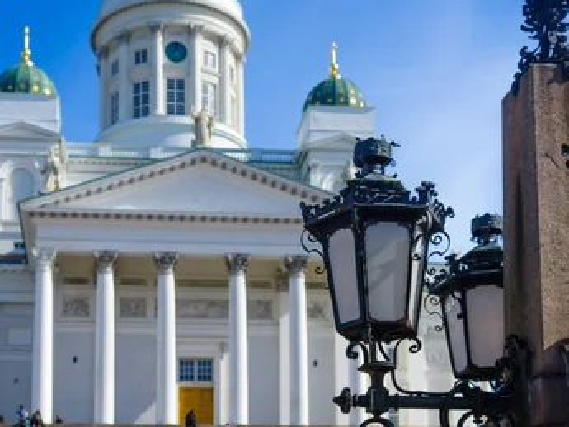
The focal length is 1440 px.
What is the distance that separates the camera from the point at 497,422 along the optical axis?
20.1 feet

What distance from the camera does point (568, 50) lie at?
645 cm

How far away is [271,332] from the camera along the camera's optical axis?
51564 mm

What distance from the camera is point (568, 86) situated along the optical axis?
249 inches

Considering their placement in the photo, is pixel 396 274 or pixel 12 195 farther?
pixel 12 195

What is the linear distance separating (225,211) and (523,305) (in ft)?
138

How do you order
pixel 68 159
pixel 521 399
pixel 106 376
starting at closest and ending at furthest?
pixel 521 399 < pixel 106 376 < pixel 68 159

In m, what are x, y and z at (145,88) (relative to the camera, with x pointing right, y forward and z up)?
(-5.73, 60.04, 5.19)

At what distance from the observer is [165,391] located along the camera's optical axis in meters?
46.5

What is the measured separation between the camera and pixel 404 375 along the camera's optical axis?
53781 millimetres

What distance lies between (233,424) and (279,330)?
259 inches

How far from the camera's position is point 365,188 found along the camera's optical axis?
647cm

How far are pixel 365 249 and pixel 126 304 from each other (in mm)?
45111

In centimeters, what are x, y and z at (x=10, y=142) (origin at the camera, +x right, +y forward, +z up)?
(-1062, 5664, 276)

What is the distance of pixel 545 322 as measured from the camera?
5928mm

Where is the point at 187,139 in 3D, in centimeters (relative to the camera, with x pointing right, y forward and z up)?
(-387, 5777, 296)

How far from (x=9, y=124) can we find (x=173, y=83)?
7.17 meters

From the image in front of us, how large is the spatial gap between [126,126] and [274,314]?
11.8 meters

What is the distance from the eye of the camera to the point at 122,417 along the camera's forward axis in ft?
166

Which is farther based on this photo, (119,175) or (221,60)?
(221,60)

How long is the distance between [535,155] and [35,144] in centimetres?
5164

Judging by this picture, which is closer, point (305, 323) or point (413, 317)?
point (413, 317)

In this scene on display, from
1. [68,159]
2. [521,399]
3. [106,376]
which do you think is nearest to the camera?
[521,399]
